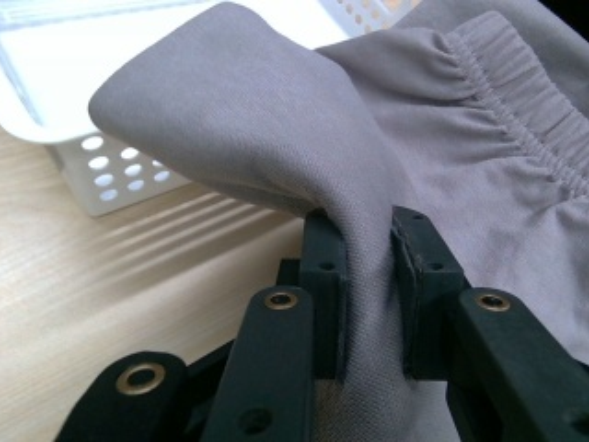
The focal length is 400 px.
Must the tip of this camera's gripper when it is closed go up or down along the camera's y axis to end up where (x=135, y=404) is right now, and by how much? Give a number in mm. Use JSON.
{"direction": "down", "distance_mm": 17}

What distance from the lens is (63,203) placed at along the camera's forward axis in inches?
9.58

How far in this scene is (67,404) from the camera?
19.7 cm

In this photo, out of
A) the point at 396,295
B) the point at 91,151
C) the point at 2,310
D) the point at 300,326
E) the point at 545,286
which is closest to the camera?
the point at 300,326

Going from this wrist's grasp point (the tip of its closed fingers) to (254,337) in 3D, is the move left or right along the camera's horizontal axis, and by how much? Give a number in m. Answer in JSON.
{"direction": "left", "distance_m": 0.026}

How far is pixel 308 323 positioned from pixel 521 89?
0.549ft

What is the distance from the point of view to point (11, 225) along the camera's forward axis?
231 mm

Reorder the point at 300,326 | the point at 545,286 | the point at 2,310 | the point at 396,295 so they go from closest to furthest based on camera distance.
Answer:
1. the point at 300,326
2. the point at 396,295
3. the point at 545,286
4. the point at 2,310

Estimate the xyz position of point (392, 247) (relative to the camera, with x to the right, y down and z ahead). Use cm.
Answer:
(2.4, 0.7, 9.7)

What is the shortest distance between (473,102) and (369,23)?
22.3 centimetres

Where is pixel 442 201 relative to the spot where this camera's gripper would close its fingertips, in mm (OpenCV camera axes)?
(44, -16, 55)

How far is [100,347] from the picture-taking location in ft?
0.692

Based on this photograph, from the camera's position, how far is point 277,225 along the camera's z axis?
0.880 ft

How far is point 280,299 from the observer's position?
0.247 ft

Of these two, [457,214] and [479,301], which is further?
[457,214]

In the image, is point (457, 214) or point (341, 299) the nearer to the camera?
point (341, 299)

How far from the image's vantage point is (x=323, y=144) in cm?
10.2

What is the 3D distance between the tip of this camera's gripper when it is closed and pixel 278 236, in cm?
15.5

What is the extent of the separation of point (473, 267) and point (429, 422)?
0.086 meters

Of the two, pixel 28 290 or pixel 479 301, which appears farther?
pixel 28 290

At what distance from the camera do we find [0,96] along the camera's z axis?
17.4cm

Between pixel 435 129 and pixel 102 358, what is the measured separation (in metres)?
0.198

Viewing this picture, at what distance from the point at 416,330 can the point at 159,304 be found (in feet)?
0.589

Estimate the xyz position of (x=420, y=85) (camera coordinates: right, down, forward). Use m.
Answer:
(0.058, -0.063, 0.180)

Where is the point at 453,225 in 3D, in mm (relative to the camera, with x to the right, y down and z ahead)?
(67, 2, 164)

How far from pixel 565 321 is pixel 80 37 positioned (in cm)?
35.5

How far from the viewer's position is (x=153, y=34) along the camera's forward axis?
1.075ft
